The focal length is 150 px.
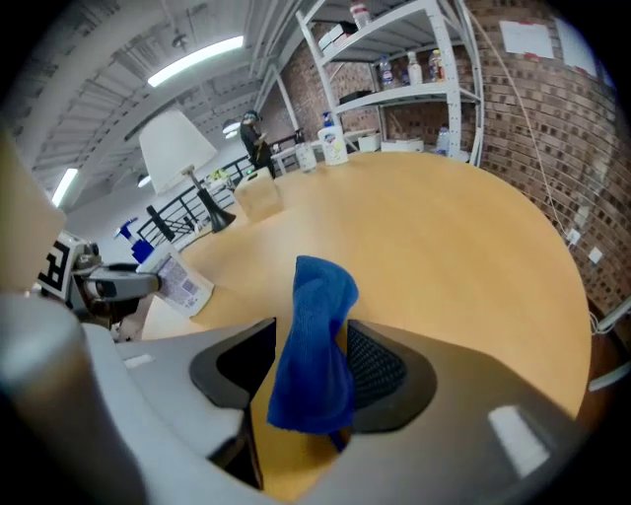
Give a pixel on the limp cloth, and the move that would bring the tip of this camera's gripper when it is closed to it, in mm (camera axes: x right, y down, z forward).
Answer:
(315, 340), offset (9, 10, -14)

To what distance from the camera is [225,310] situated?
193 millimetres

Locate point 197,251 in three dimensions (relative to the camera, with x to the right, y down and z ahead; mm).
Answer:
(-348, 9, 386)

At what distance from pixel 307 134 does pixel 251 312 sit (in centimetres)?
335.5

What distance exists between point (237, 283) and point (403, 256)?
0.247m

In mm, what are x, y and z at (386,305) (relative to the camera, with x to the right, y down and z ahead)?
(73, 56, 133)

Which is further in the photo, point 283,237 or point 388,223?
point 283,237

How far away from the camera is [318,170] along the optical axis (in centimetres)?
55.2

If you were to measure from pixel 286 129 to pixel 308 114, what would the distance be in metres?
1.021

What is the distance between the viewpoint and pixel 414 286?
0.135m

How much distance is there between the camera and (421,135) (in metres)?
0.936

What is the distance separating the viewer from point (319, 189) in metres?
0.394

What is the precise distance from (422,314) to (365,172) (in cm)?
40.8

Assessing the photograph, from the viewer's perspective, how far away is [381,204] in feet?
0.838

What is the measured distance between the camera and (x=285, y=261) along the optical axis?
22.8cm

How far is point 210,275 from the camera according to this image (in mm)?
270

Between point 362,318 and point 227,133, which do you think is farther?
point 227,133

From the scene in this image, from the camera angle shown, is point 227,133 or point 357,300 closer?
point 357,300
